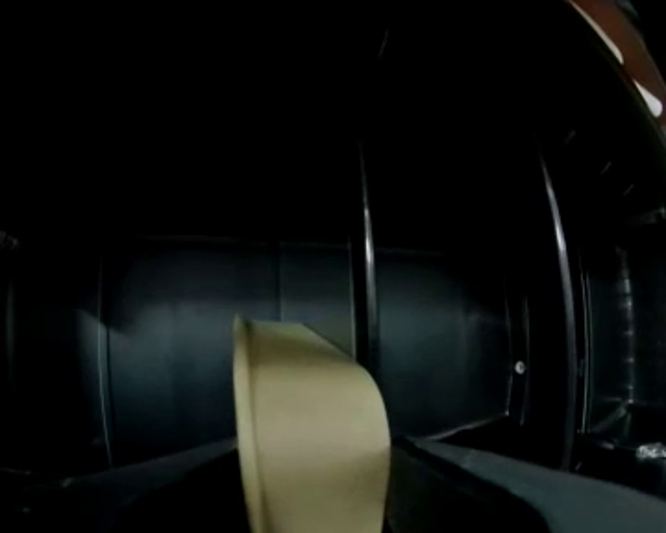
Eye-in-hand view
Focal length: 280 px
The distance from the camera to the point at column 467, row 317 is 40.3 centimetres.
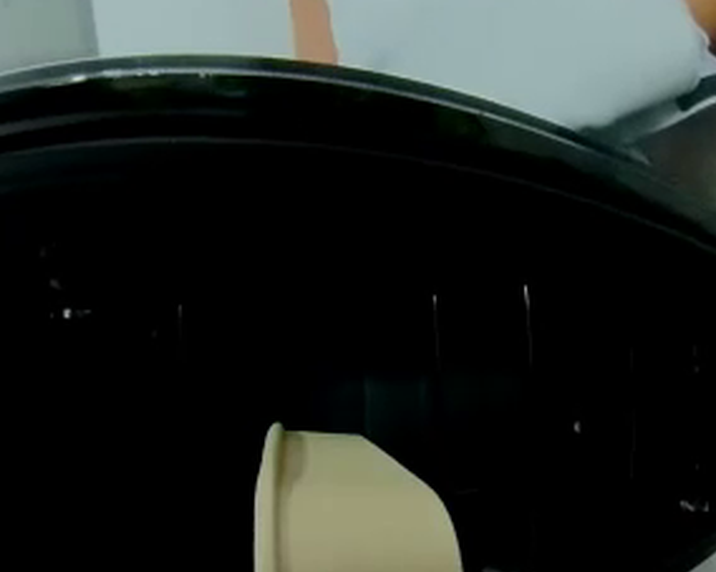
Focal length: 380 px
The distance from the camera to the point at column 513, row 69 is 26.8 centimetres.
